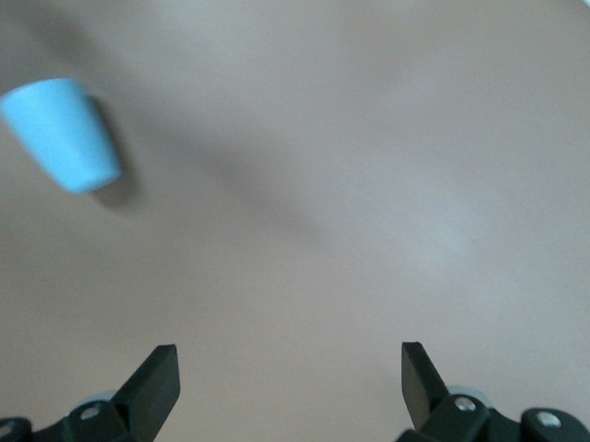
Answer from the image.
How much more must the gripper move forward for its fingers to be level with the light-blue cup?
225 millimeters

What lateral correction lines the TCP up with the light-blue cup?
left by 248 millimeters

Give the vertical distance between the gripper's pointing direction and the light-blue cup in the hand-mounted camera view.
up by 129 millimeters

